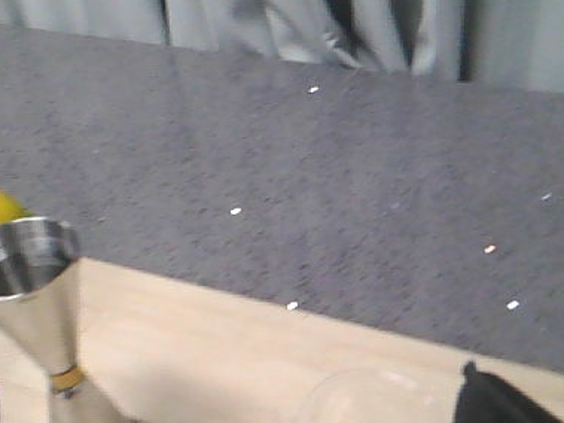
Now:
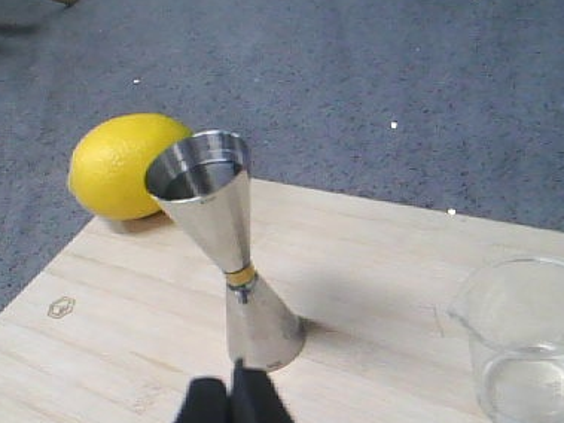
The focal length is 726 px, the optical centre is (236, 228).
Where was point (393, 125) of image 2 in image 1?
[235, 212]
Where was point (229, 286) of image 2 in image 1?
[54, 389]
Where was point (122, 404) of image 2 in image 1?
out of view
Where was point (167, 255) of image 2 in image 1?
out of view
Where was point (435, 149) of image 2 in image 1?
[276, 239]
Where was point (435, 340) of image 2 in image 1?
out of view
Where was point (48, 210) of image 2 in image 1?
out of view
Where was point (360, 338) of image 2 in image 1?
out of view
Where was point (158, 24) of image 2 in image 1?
out of view
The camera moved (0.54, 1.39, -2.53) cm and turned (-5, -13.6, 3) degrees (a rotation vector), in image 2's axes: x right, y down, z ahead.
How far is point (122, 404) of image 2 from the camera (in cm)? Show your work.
In image 1: out of view, so can't triangulate
Depth by eye: about 37.1 cm
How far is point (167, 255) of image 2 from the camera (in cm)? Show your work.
In image 1: out of view, so can't triangulate
Depth by eye: about 44.9 cm
